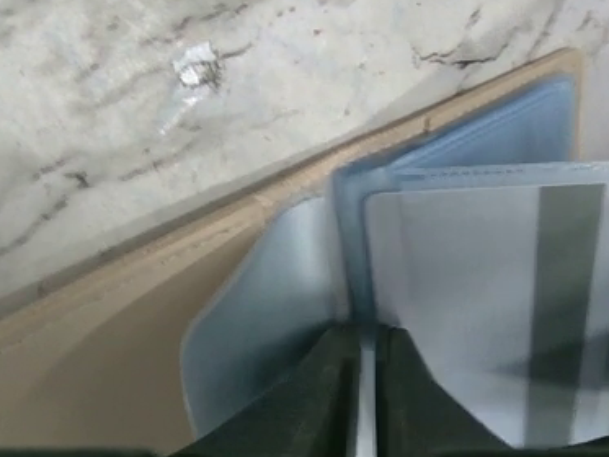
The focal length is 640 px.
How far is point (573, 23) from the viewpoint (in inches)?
6.27

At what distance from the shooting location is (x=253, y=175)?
123 mm

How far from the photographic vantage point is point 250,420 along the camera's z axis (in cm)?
9.1

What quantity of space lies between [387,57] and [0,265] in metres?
0.079

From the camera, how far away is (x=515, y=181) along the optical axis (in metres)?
0.123

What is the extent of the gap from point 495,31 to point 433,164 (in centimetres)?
3.6

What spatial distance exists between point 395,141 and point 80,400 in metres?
0.079

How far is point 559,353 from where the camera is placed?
144mm

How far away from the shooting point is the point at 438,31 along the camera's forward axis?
13.5cm

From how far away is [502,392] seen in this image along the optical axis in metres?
0.149

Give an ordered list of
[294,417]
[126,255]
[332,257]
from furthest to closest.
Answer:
[332,257] → [126,255] → [294,417]

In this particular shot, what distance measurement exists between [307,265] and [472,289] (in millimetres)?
36

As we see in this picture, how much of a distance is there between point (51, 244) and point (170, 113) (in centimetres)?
2.8

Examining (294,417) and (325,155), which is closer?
(294,417)

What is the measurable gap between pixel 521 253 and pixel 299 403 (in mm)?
61

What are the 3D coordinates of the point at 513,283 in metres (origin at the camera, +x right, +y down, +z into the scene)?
(0.045, 0.012, 0.133)

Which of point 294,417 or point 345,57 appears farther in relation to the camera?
point 345,57

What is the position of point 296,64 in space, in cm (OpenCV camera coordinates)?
(-0.1, -2.9, 11.8)

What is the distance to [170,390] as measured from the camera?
0.126 m

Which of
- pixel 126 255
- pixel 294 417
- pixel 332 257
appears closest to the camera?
pixel 294 417

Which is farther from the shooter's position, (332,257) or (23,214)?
(332,257)

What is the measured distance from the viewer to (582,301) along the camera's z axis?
13.6 centimetres

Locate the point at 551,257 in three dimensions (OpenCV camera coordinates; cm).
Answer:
(5.2, 0.6, 13.0)
